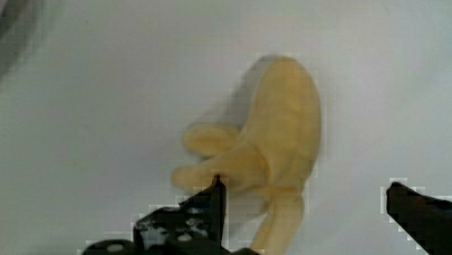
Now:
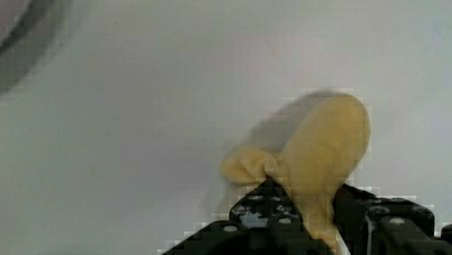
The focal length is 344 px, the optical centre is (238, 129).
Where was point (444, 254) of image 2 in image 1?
on the gripper
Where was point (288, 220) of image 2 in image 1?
on the gripper
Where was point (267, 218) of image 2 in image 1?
on the gripper
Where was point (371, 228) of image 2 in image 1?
on the gripper
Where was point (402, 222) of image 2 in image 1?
on the gripper
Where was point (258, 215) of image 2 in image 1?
on the gripper
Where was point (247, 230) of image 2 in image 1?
on the gripper
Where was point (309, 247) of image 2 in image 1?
on the gripper
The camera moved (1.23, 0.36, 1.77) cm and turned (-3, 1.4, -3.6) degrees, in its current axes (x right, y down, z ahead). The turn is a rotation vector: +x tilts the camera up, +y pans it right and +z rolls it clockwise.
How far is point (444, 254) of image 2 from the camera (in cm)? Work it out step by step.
Same point in image 1: it moves with the camera, so can't triangulate
Depth ≈ 8.7 cm
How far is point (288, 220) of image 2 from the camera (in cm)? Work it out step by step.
Same point in image 1: it moves with the camera, so can't triangulate
Depth ≈ 11.4 cm
